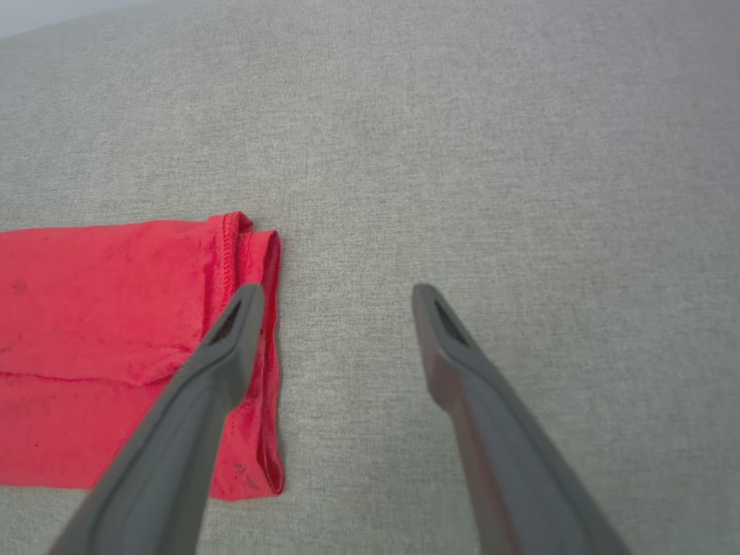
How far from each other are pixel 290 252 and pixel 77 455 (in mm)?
155

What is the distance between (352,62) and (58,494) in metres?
0.32

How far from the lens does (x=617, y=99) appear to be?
238 mm

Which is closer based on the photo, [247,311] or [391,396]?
[247,311]

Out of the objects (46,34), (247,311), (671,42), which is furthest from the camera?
(46,34)

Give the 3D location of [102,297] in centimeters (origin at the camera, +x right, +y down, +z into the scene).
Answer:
(-15.0, 1.1, 19.6)

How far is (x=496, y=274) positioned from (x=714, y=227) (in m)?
0.12

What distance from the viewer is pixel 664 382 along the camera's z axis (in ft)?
0.59

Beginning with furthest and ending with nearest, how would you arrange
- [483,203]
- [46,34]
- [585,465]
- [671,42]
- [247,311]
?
[46,34]
[671,42]
[483,203]
[585,465]
[247,311]

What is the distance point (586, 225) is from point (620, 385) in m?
0.08

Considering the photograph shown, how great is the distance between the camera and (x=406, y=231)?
21.0 cm

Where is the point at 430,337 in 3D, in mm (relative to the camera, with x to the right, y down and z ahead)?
(14, 14, 90)

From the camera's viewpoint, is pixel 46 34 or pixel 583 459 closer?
pixel 583 459

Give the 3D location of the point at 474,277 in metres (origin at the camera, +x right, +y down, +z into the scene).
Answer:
(0.053, 0.000, 0.200)

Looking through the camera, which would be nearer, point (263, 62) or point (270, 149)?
point (270, 149)

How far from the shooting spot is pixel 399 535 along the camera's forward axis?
170 millimetres

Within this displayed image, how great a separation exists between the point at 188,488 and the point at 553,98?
27.2cm

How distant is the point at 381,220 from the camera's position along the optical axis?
0.21 m

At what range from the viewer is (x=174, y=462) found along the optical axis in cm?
5.8

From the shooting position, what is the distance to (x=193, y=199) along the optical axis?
8.89 inches

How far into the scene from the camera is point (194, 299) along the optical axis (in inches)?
7.38

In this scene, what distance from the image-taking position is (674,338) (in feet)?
0.61

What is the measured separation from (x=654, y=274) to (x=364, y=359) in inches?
5.93
